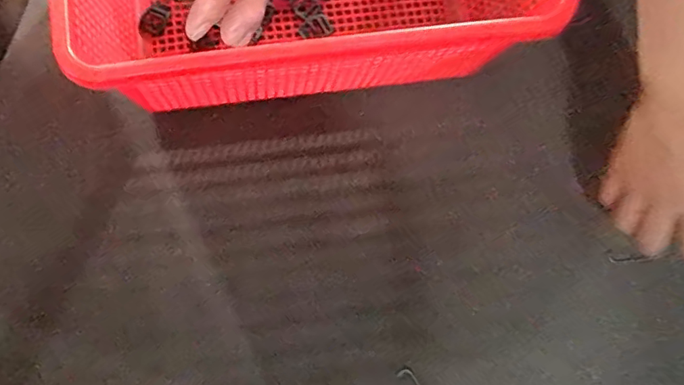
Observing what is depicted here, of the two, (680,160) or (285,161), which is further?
(285,161)

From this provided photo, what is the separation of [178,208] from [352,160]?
0.152 meters

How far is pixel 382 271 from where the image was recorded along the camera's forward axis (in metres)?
0.426

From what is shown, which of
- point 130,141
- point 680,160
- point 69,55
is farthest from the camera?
point 130,141

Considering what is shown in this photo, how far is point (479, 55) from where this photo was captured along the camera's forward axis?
1.340 ft

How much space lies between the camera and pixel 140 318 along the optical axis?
1.312 ft

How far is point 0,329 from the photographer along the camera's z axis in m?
0.371

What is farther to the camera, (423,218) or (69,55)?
(423,218)

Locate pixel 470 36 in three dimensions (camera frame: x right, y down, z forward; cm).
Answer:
(8.5, -10.5, 36.6)

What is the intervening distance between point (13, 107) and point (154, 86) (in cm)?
15.2

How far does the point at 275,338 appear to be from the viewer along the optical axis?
0.410m

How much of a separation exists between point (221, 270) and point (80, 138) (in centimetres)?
16.2

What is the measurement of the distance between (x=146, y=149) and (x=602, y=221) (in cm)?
37.3

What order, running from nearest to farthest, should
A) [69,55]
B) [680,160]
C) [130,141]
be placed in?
[69,55] < [680,160] < [130,141]

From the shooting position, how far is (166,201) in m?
0.417

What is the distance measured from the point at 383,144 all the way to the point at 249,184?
0.120m

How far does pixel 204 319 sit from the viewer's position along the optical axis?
40.8 centimetres

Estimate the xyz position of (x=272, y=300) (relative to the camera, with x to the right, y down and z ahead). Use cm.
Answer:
(-5.7, 8.7, 41.8)

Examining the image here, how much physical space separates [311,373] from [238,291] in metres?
0.087

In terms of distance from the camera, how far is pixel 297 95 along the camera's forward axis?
43.6 centimetres

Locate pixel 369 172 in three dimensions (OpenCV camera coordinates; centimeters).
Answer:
(2.2, -1.6, 44.7)

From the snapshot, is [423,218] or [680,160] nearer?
[680,160]

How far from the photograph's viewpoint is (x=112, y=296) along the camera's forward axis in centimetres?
39.9
